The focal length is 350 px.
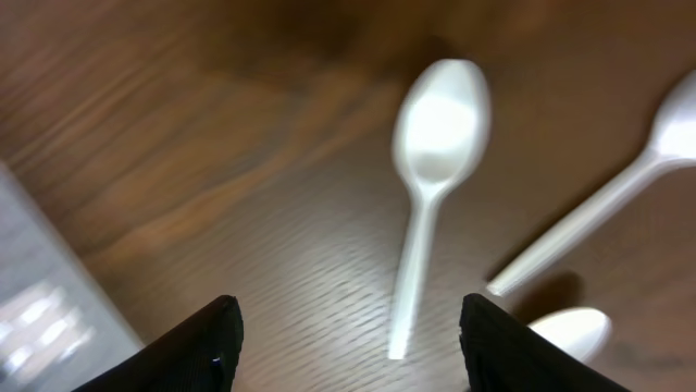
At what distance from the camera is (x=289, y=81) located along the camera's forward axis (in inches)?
6.88

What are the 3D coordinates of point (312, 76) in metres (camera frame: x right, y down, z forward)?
(-0.016, -0.058, 0.174)

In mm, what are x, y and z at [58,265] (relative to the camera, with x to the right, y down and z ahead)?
(-168, 42, 205)

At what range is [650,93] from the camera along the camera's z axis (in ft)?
0.552

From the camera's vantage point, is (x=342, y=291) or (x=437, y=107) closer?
(x=437, y=107)

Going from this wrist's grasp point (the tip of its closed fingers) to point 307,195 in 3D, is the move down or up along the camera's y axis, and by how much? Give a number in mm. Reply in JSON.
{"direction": "up", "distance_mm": 34}

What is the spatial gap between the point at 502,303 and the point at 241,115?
0.576ft

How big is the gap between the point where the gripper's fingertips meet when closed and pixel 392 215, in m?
0.101

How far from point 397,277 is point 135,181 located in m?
0.153

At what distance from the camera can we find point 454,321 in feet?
0.667

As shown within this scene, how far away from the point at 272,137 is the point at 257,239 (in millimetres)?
57

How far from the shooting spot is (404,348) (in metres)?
0.209

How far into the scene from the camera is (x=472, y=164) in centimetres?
18.1

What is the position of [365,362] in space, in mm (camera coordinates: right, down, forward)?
(13, 101, 213)

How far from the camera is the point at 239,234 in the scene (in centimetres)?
19.6

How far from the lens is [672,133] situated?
17.2cm

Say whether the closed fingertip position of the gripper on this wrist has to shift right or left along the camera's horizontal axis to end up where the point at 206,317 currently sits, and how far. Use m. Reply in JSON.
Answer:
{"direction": "left", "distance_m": 0.031}

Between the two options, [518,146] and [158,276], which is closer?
[518,146]

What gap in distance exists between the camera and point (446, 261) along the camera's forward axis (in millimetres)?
194

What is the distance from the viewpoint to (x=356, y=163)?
183 mm

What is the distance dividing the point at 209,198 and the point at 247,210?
2.2 cm

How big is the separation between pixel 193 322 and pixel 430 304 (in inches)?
6.06

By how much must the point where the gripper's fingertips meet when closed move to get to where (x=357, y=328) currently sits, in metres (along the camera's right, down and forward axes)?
(0.008, 0.044, 0.113)

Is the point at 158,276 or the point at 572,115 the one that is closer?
the point at 572,115

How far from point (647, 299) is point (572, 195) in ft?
0.255
